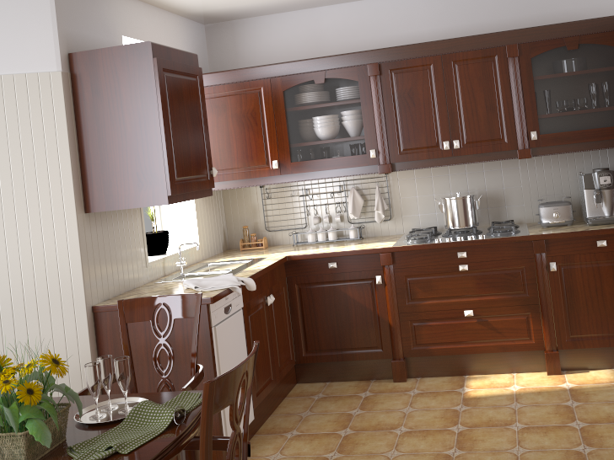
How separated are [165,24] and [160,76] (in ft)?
4.30

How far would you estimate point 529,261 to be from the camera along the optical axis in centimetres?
435

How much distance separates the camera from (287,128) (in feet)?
15.6

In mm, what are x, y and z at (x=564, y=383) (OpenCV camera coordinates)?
(1426, 847, 4196)

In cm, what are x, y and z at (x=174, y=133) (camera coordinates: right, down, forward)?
(-64, -47, 361)

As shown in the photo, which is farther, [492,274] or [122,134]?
[492,274]

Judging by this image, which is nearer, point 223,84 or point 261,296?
point 261,296

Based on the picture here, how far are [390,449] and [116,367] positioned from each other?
1.86 meters

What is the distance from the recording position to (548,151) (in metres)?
4.38

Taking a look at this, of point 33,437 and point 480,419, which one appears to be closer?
point 33,437

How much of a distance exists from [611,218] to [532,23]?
138cm

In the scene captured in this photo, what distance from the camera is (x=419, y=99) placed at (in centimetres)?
451

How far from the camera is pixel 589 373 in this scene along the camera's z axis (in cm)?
431

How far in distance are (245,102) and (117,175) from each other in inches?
55.9

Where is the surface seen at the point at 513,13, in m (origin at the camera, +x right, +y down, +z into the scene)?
(1.36, -1.43, 4.74)

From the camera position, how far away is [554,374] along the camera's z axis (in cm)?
436

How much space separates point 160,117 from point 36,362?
5.58ft

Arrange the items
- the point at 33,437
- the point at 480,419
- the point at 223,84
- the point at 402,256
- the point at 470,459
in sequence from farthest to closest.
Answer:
1. the point at 223,84
2. the point at 402,256
3. the point at 480,419
4. the point at 470,459
5. the point at 33,437

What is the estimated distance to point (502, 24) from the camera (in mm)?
4765

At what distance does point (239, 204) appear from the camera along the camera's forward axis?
539 cm

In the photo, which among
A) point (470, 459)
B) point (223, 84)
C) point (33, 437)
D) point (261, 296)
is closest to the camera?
point (33, 437)

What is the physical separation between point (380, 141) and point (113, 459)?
10.1 feet

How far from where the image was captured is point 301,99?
4708 millimetres
